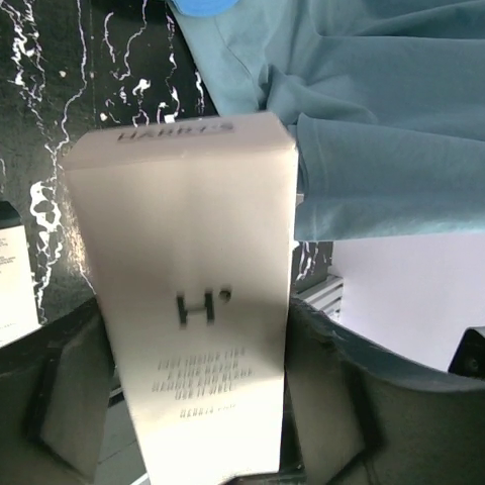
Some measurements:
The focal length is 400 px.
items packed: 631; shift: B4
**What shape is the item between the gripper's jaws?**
It is a tall rectangular box.

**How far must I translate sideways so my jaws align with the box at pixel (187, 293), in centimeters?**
left 0.4

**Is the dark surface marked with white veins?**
Yes, it is.

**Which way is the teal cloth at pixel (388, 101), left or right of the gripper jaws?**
right

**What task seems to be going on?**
Picking up or moving a box

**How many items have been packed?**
631 items have been packed.

